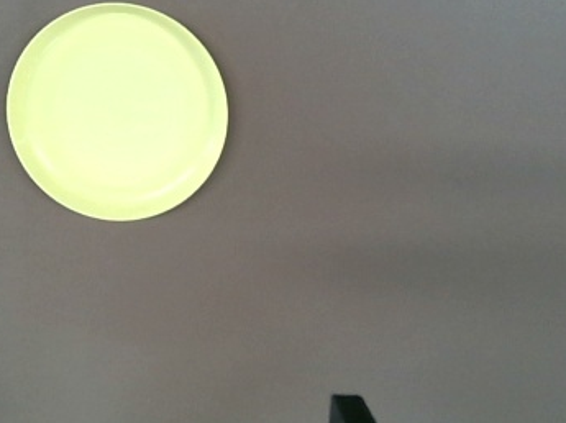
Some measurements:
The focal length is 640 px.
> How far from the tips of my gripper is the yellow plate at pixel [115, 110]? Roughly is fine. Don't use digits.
sixteen inches
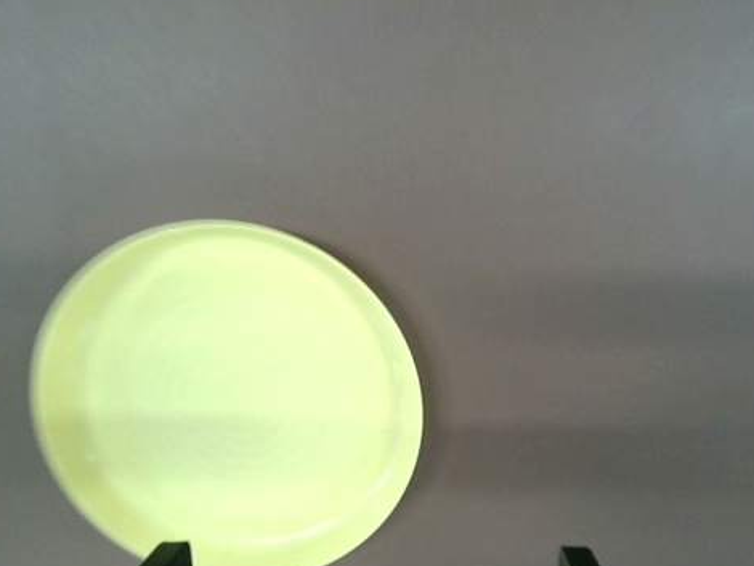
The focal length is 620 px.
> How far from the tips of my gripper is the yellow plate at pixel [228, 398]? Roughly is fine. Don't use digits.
seven inches
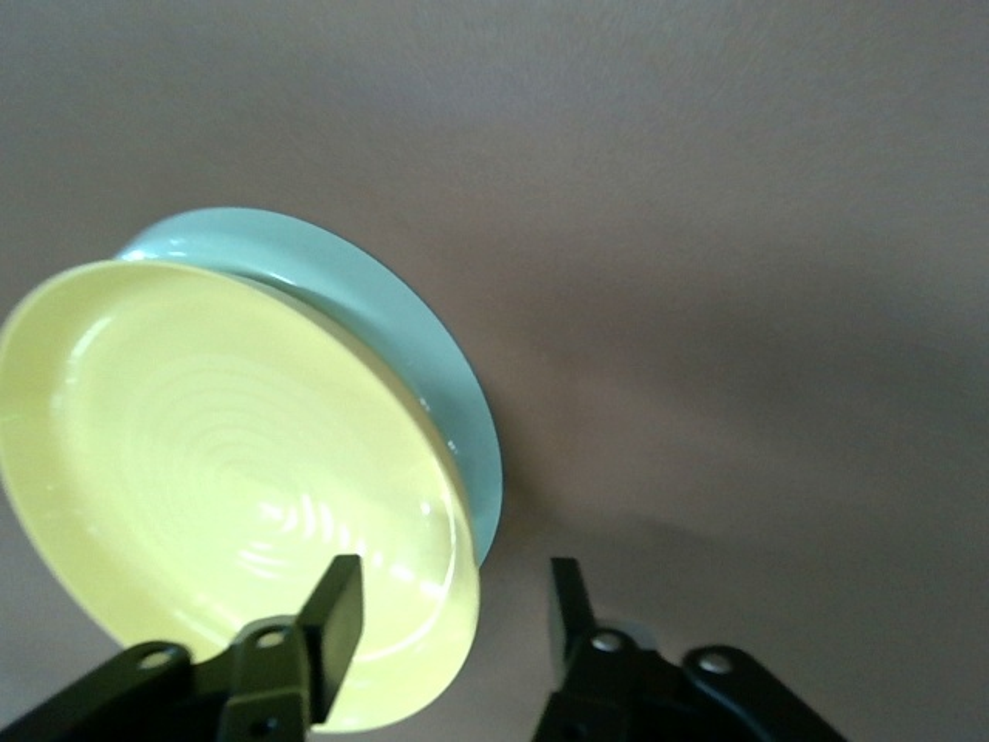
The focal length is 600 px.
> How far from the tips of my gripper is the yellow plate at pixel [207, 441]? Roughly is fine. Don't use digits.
five inches
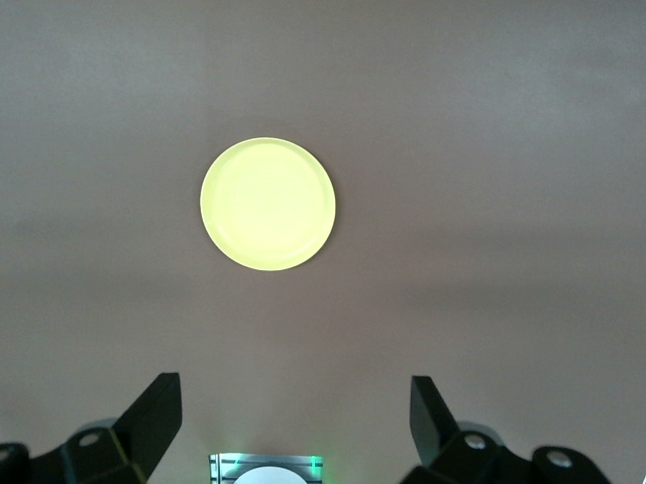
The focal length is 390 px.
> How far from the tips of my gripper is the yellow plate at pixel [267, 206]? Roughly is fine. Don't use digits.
sixteen inches
